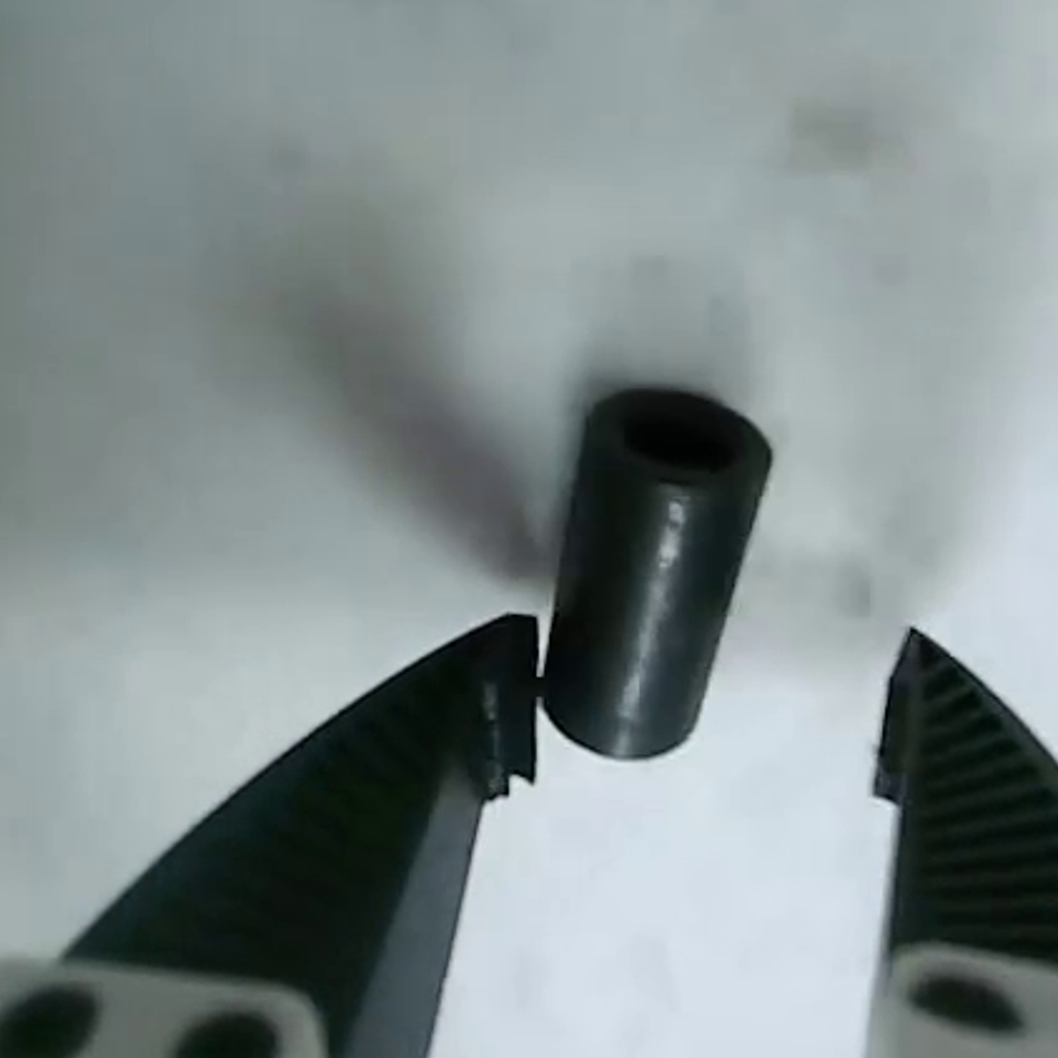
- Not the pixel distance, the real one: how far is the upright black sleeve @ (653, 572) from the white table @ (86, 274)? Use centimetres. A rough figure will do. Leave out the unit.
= 7
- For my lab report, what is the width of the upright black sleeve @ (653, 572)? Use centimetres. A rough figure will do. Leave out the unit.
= 2
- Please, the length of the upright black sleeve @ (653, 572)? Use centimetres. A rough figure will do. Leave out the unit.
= 5
